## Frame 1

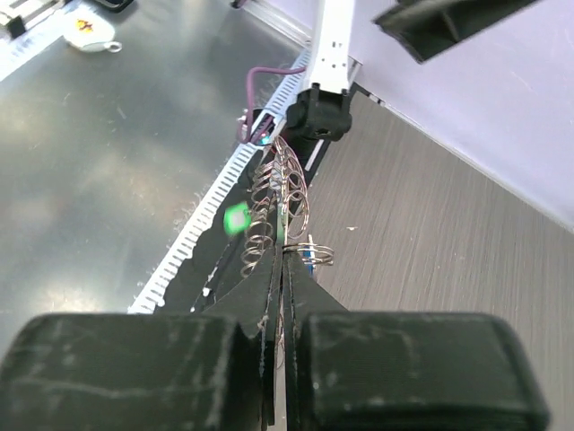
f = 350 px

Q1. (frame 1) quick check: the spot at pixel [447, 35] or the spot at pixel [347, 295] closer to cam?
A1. the spot at pixel [447, 35]

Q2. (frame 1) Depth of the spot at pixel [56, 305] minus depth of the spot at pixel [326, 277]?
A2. roughly -6in

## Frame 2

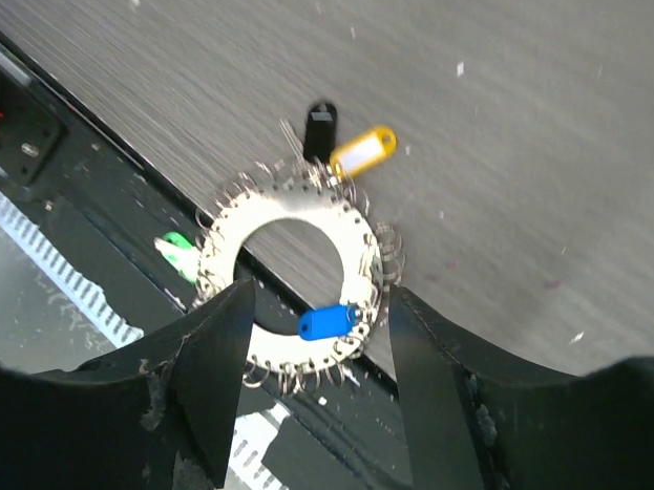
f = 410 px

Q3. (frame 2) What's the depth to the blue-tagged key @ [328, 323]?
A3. roughly 11in

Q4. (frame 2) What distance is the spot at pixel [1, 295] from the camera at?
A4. roughly 15in

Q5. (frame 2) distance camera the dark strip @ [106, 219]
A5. roughly 14in

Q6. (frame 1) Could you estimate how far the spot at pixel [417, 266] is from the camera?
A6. roughly 25in

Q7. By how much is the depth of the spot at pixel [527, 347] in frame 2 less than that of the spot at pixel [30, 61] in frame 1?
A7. 11in

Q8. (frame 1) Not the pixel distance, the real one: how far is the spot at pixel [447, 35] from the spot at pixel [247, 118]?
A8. roughly 18in

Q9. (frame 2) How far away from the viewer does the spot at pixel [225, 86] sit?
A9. roughly 13in

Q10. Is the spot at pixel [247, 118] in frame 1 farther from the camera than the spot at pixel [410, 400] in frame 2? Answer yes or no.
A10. yes

